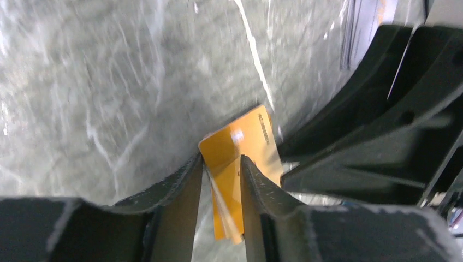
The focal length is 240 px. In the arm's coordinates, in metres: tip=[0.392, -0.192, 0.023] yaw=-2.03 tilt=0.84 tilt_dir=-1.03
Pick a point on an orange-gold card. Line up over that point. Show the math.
Orange-gold card: pixel (245, 138)
Where the gripper would land: (217, 157)
Offset right in the picture ≈ 0.022 m
Offset up in the picture ≈ 0.011 m
Picture right, in the arm's axes = (cos(yaw), sin(yaw)) = (cos(-2.03), sin(-2.03)) = (-0.443, -0.896)
Picture up, in the arm's axes = (-sin(yaw), cos(yaw)) = (0.896, -0.443)
Move = offset right × picture right + offset up × picture up = 0.022 × (-0.443, -0.896) + 0.011 × (0.896, -0.443) = (0.000, -0.025) m
Target = tip + move = (0.392, -0.192) + (0.000, -0.025) = (0.392, -0.217) m
Distance to move = √(0.000² + (-0.025)²) = 0.025 m
Lined up before the move (within 0.02 m)? 0.025 ≥ 0.02, so no
